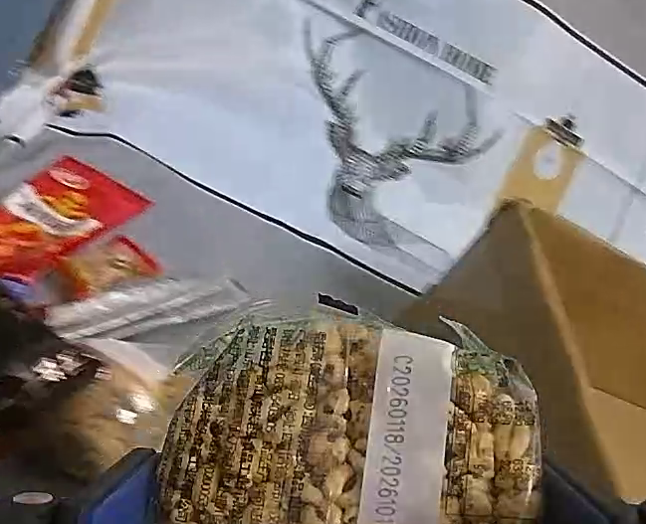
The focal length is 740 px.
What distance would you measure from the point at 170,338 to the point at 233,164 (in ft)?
0.606

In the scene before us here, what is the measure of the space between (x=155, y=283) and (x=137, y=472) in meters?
0.278

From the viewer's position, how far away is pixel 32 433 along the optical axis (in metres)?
0.245

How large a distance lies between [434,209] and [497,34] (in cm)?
16.2

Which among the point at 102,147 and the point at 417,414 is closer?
the point at 417,414

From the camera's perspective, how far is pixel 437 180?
629 mm

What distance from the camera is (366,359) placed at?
0.447 feet

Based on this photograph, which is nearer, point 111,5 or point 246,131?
point 111,5

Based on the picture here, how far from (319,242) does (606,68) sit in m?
0.326

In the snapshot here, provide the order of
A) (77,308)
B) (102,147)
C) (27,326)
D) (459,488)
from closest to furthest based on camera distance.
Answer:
(459,488)
(27,326)
(77,308)
(102,147)

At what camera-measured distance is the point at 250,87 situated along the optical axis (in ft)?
1.887

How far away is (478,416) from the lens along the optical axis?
0.439 ft

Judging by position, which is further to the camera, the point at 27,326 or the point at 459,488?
the point at 27,326

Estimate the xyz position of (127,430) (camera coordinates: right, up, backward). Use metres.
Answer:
(-0.071, -0.060, -0.258)

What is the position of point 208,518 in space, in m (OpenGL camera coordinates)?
(-0.020, -0.044, -0.120)

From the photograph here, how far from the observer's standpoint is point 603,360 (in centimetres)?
49.5

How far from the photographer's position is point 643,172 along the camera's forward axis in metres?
0.662

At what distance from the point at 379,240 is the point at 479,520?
1.447 feet

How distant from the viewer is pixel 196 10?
0.557 m

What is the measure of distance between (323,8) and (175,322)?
31.8 centimetres

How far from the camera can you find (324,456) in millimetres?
125

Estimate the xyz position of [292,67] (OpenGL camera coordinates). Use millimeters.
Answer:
(-26, 158, -585)

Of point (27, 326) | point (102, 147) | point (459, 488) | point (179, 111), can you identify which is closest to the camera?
point (459, 488)
